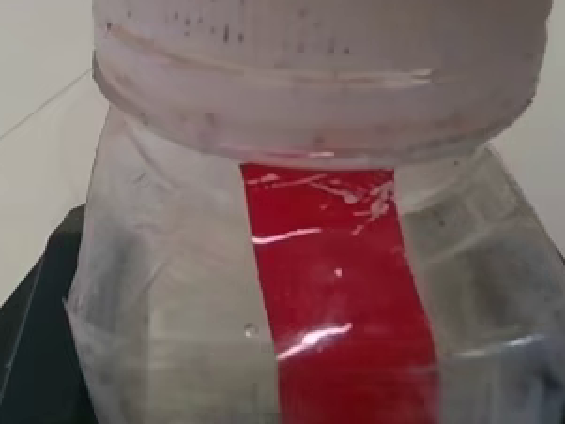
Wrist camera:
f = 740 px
By my estimate, the spot at [387, 312] is 58mm from the camera.
By my estimate, the spot at [357, 66] is 56mm from the camera.
By my estimate, the spot at [276, 121] is 58mm from the camera.
By my estimate, the spot at [539, 391] is 63mm from the camera.
By my estimate, the spot at [233, 25] is 55mm from the camera.
By my estimate, the spot at [42, 336] is 65mm from the camera.
